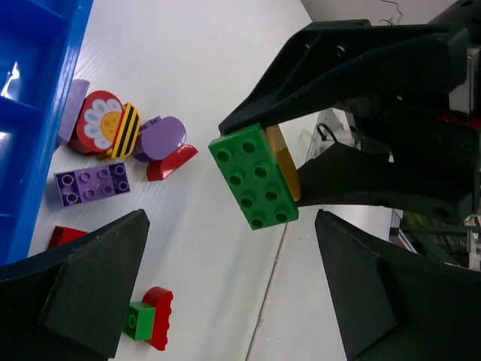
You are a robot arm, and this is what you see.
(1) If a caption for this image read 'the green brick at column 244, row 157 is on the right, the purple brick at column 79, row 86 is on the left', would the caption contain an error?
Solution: no
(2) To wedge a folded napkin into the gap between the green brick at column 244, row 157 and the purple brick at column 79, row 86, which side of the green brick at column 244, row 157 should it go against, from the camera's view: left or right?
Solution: left
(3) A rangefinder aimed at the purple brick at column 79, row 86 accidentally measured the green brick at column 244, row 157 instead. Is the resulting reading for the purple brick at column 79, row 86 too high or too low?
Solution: too low
